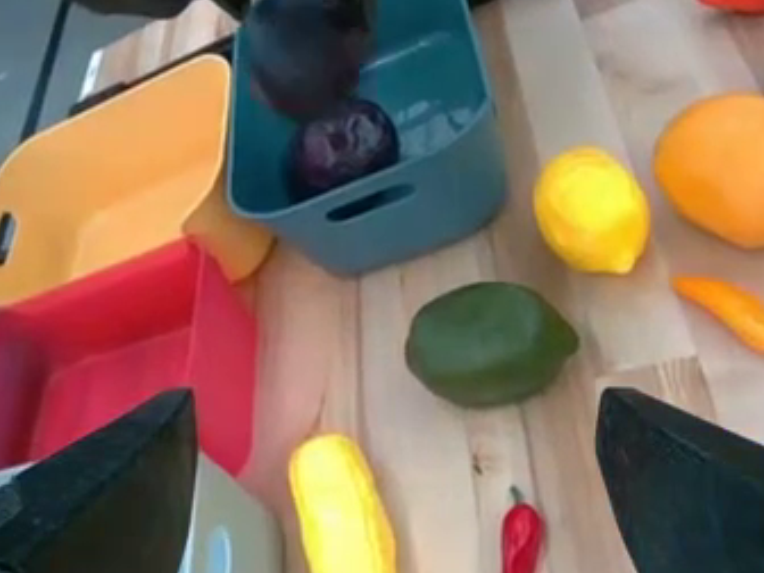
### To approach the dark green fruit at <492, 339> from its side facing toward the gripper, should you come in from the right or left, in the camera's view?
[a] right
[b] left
b

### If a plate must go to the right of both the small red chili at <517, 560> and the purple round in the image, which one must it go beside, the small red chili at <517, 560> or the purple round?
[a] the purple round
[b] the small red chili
b

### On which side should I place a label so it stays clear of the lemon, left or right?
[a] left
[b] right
a

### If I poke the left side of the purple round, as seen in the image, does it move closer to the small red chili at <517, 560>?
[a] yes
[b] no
a

